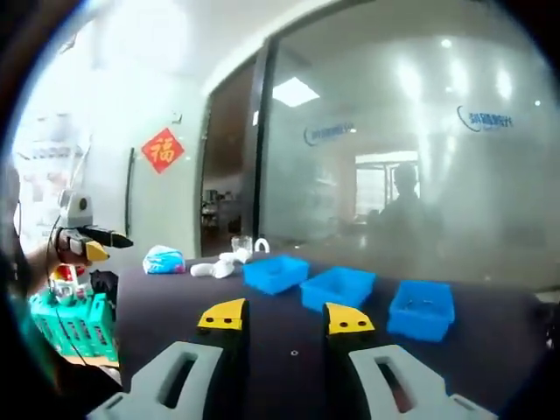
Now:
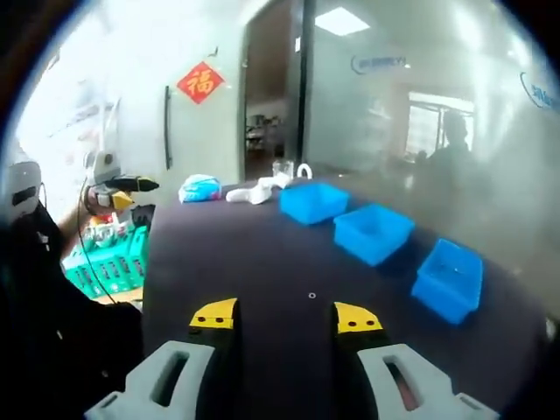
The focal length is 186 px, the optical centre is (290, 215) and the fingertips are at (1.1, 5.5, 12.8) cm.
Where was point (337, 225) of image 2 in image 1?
[303, 289]
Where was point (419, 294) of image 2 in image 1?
[395, 329]
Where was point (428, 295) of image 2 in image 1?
[404, 327]
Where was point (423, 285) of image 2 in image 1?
[398, 320]
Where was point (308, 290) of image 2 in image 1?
[290, 348]
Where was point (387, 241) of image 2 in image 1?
[353, 295]
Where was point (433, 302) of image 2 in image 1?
[411, 331]
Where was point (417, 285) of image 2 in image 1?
[392, 322]
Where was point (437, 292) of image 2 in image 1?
[413, 320]
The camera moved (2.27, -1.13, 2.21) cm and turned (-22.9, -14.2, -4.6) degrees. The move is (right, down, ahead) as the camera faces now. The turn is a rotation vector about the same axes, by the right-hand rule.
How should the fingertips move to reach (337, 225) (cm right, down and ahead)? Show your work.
In image 1: (303, 289)
Lens distortion: too large to triangulate
Depth by eye ≈ 35.5 cm
Right of the camera ≈ 9.2 cm
Down from the camera ≈ 1.8 cm
From the fingertips = (right, down, depth) - fingertips = (9.2, 1.8, 35.5) - (1.1, 5.5, 12.8) = (8.1, -3.7, 22.7) cm
Between the fingers? no
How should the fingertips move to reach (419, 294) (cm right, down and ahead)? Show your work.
In image 1: (395, 329)
Lens distortion: too large to triangulate
Depth by eye ≈ 22.1 cm
Right of the camera ≈ 20.4 cm
Down from the camera ≈ 12.4 cm
From the fingertips = (right, down, depth) - fingertips = (20.4, 12.4, 22.1) - (1.1, 5.5, 12.8) = (19.3, 6.9, 9.3) cm
Between the fingers? no
